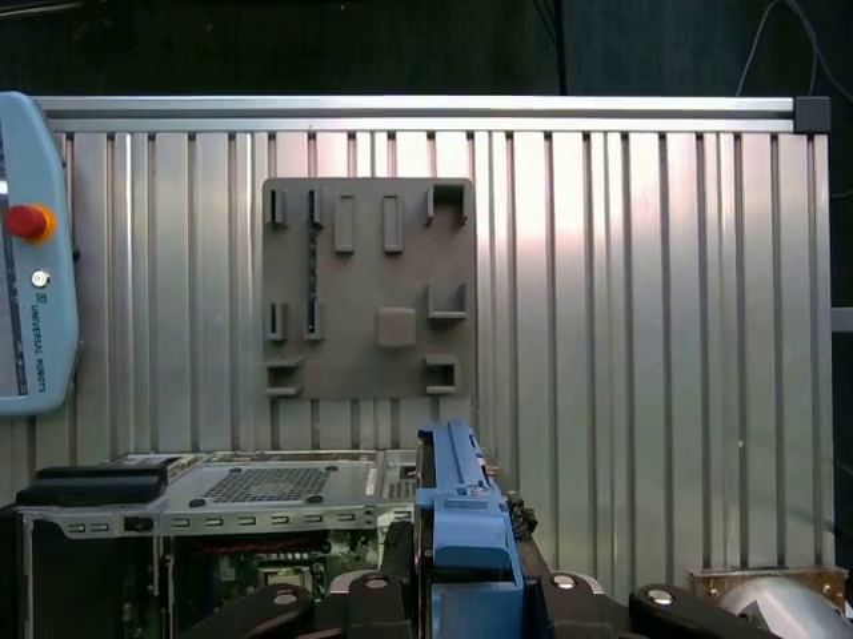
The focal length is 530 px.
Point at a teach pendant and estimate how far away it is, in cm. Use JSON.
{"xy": [28, 253], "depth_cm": 47.3}
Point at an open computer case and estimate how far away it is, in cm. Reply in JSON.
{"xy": [252, 494], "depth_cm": 38.1}
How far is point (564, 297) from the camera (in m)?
0.532
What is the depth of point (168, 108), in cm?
51.5
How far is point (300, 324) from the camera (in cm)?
51.4
